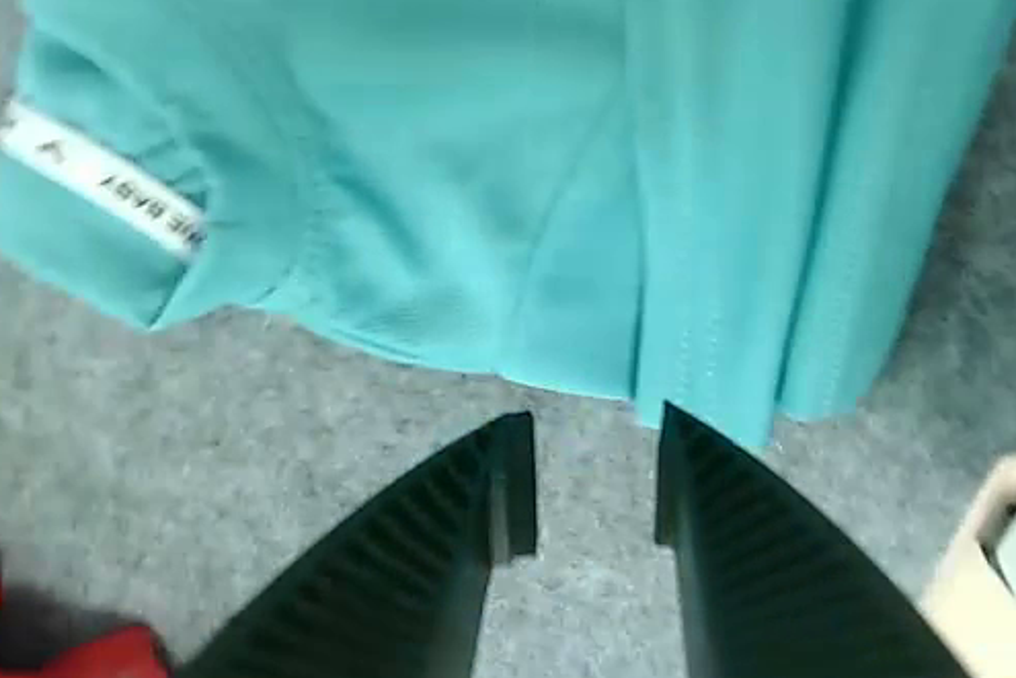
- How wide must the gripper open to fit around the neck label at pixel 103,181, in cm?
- Approx. 1.1 cm
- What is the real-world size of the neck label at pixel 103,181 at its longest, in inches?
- Approx. 1.7 in
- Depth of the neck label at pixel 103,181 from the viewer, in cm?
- Approx. 18.1 cm
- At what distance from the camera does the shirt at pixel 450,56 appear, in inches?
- Approx. 7.4 in
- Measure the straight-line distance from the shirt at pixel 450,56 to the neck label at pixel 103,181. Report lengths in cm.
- Approx. 7.2 cm
